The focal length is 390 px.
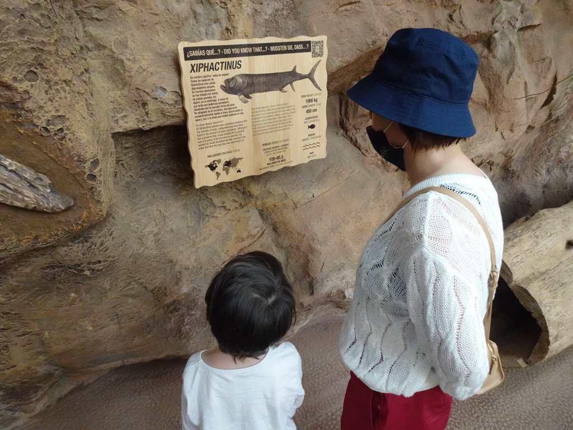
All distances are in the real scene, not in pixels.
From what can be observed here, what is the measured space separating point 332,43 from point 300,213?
3.30 feet

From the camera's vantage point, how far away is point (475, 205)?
0.96 metres

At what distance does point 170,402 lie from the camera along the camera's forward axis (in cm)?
230

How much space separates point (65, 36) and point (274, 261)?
1080mm

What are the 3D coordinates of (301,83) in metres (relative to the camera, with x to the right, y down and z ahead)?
(0.08, -0.67, 1.98)

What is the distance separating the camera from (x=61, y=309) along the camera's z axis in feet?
6.14

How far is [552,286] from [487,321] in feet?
5.47

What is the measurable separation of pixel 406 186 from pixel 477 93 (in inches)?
37.5

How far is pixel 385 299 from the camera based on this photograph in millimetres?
1079

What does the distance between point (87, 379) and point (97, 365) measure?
0.98 ft

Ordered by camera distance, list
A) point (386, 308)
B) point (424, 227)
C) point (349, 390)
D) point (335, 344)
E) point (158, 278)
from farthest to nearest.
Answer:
point (335, 344) → point (158, 278) → point (349, 390) → point (386, 308) → point (424, 227)

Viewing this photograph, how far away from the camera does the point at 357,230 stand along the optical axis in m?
2.65

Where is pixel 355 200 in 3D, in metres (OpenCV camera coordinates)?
(0.48, -0.10, 2.68)

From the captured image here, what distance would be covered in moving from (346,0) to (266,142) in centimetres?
90

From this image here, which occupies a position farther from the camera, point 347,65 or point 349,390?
point 347,65

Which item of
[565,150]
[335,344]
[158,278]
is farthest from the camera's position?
[565,150]

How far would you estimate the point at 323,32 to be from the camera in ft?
6.79

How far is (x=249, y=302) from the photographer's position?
1.17 m

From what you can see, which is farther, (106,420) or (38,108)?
(106,420)

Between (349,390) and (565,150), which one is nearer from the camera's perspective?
(349,390)

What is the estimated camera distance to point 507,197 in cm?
381

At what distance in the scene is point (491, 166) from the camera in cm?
369

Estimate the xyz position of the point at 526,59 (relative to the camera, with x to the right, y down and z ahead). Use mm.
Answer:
(1965, -1274, 3176)
